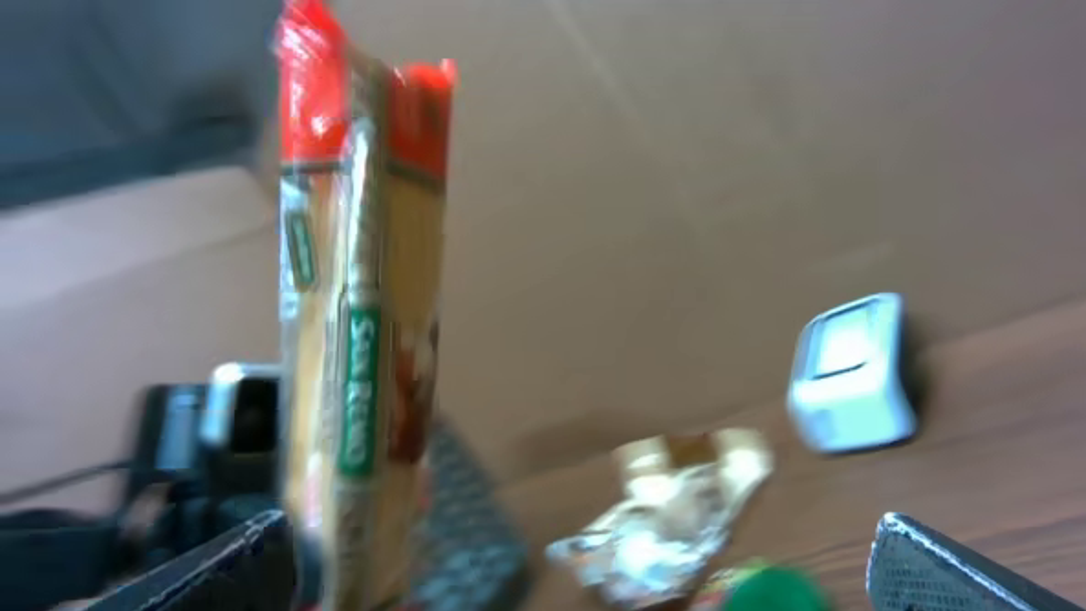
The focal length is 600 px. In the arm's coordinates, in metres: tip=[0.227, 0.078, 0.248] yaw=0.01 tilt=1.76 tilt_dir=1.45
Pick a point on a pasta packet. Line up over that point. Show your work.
Pasta packet: pixel (358, 313)
Going straight down, the gripper lands: below the image
Offset right in the image ≈ -0.063 m
Offset up in the image ≈ 0.136 m
Image right, in the arm's axes = (cos(yaw), sin(yaw)) = (cos(0.01), sin(0.01)) = (1.000, 0.010)
Image up, in the arm's axes = (-sin(yaw), cos(yaw)) = (-0.010, 1.000)
Move = offset right × image right + offset up × image up = -0.063 × (1.000, 0.010) + 0.136 × (-0.010, 1.000) = (-0.064, 0.135) m
Goal = tip + move = (0.227, 0.078) + (-0.064, 0.135) = (0.163, 0.213) m
Distance to move = √((-0.064)² + 0.135²) = 0.149 m
Already lined up (within 0.02 m)? 0.149 ≥ 0.02, so no
